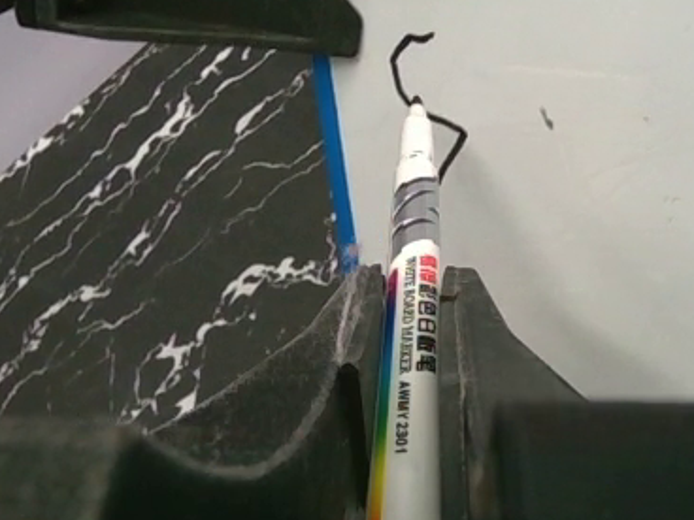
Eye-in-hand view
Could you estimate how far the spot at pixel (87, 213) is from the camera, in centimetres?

Its depth is about 53.4 centimetres.

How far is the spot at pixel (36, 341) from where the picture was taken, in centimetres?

It's roughly 48.9 centimetres from the lens.

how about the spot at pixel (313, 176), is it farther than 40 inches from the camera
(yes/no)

No

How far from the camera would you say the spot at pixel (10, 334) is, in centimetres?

Maybe 50.2 centimetres.

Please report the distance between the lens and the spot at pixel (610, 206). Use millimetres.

It's 208 millimetres away.

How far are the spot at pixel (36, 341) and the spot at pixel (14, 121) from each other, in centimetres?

I get 20.3 centimetres.

